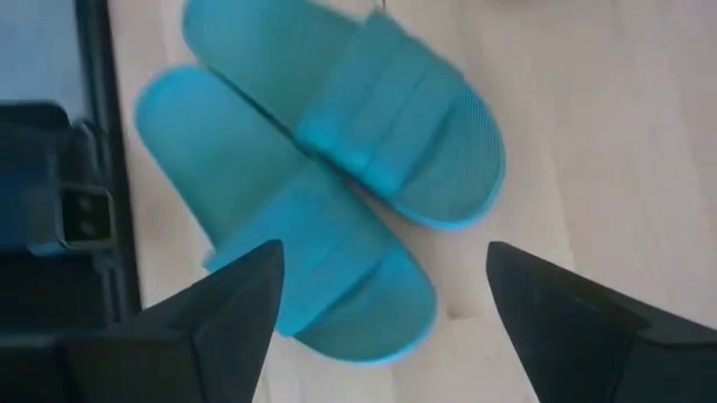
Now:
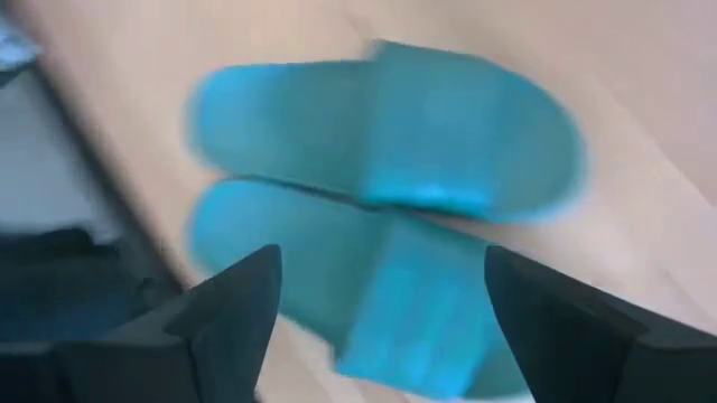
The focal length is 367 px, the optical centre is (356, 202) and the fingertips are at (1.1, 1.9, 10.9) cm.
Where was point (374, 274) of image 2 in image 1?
[274, 201]
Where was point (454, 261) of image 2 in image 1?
[344, 221]
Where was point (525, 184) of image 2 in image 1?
[437, 188]
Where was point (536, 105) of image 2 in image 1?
[479, 129]
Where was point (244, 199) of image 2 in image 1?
[202, 91]
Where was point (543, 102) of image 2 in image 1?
[487, 129]
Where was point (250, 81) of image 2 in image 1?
[265, 1]
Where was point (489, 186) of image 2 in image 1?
[405, 176]
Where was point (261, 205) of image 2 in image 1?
[213, 102]
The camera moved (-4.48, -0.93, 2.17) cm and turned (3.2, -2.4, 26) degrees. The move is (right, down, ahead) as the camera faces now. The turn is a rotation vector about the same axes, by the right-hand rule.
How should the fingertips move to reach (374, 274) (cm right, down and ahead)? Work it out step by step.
Match in image 1: (274, 201)
Lens distortion: small
Corrected for the turn = (274, 201) rotated by (-3.2, 2.4, -26) degrees = (302, 253)
Parallax in x = 302 - 374 = -72 px
Pixels from centre = 302 - 356 = -54 px
Depth = (focal length * move right - pixels from centre * move ahead) / parallax = (367 * (-4.48) - (-54) * 2.17) / (-72) = (-1644.16 - (-117.18)) / (-72) = -1526.98 / (-72) = 21.2 cm
Right of the camera = (x - centre x) * depth / focal length = (374 - 356) * 21.2 / 367 = 1.0 cm
Down from the camera = (y - centre y) * depth / focal length = (274 - 202) * 21.2 / 367 = 4.2 cm
From the fingertips = (right, down, depth) - fingertips = (1.0, 4.2, 21.2) - (1.1, 1.9, 10.9) = (-0.1, 2.3, 10.3) cm
Would closing now pinch that exact spot? no
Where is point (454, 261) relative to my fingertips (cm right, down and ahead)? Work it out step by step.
Match in image 1: (344, 221)
Lens distortion: small
Corrected for the turn = (344, 221) rotated by (-3.2, 2.4, -26) degrees = (373, 241)
Parallax in x = 373 - 454 = -81 px
Pixels from centre = 373 - 356 = 17 px
Depth = (focal length * move right - pixels from centre * move ahead) / parallax = (367 * (-4.48) - 17 * 2.17) / (-81) = (-1644.16 - 36.89) / (-81) = -1681.05 / (-81) = 20.8 cm
Right of the camera = (x - centre x) * depth / focal length = (454 - 356) * 20.8 / 367 = 5.6 cm
Down from the camera = (y - centre y) * depth / focal length = (261 - 202) * 20.8 / 367 = 3.3 cm
From the fingertips = (right, down, depth) - fingertips = (5.6, 3.3, 20.8) - (1.1, 1.9, 10.9) = (4.5, 1.4, 9.9) cm
Would closing now pinch that exact spot? no
